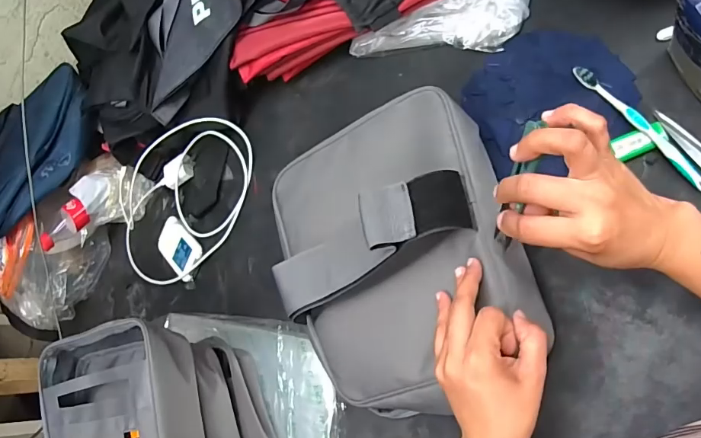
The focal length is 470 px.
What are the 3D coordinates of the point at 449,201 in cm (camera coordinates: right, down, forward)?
(7.4, -1.4, 35.0)

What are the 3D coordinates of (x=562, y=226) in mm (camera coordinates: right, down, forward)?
(124, 2, 257)

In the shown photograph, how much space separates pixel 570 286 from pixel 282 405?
36.2 centimetres

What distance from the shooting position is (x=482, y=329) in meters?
0.295

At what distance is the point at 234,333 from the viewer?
0.598 meters

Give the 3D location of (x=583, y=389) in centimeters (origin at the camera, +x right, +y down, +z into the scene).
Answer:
(20.7, 15.2, 36.4)

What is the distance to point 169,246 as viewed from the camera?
71.9 cm

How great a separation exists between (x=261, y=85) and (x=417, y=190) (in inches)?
16.87

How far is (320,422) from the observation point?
0.499m

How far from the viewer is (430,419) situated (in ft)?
1.431

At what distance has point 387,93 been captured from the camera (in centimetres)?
55.5

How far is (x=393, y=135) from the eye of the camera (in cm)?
42.4

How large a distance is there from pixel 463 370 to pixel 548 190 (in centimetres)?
12.7

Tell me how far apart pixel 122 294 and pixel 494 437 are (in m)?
0.758

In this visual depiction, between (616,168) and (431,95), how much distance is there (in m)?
0.194

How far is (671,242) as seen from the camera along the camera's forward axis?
0.837 feet

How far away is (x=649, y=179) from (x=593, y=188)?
0.580ft

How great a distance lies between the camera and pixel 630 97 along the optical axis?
38.7 centimetres
